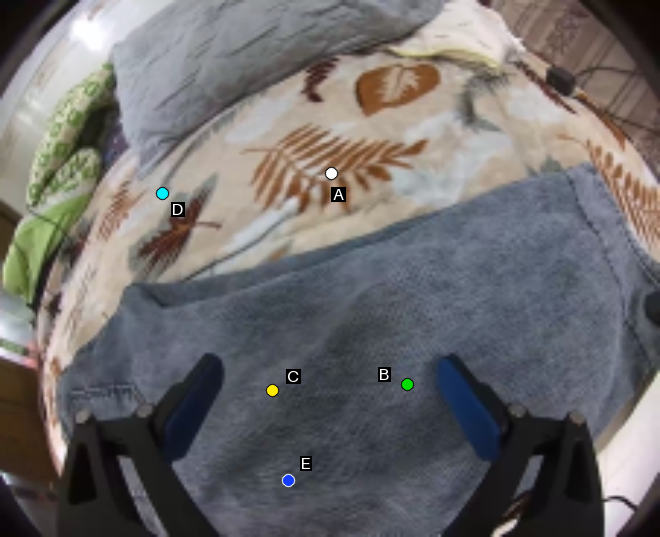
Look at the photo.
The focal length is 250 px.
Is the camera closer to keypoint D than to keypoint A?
No
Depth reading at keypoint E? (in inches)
3.8 inches
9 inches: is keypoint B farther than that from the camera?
No
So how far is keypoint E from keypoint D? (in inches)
13.9 inches
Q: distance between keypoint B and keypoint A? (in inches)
6.7 inches
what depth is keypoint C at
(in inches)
4.8 inches
